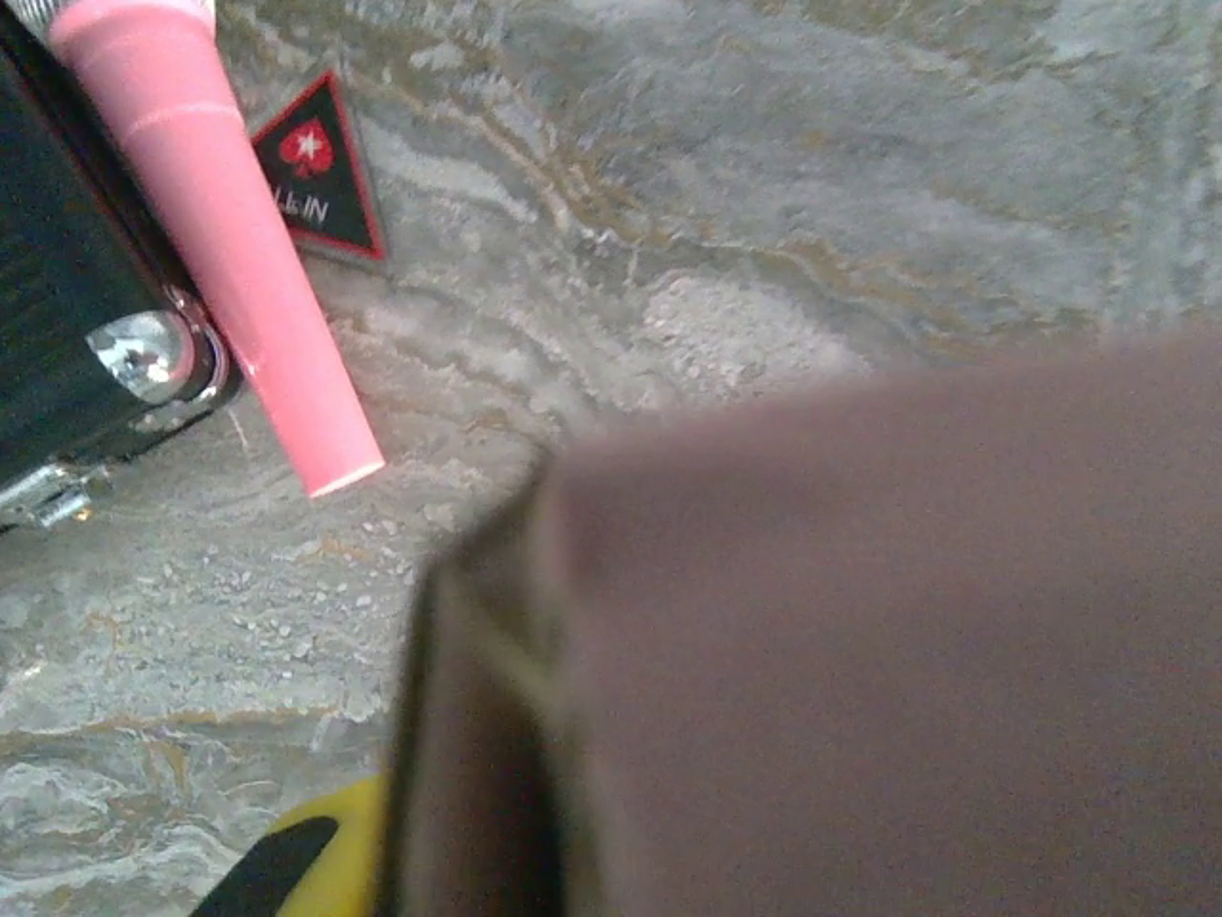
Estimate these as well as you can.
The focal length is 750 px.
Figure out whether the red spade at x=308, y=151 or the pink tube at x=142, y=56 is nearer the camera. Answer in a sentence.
The nearer to the camera, of the pink tube at x=142, y=56 and the red spade at x=308, y=151, is the pink tube.

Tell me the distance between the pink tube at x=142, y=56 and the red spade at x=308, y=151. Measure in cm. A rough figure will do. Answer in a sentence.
The vector from the pink tube at x=142, y=56 to the red spade at x=308, y=151 has a length of 5 centimeters.

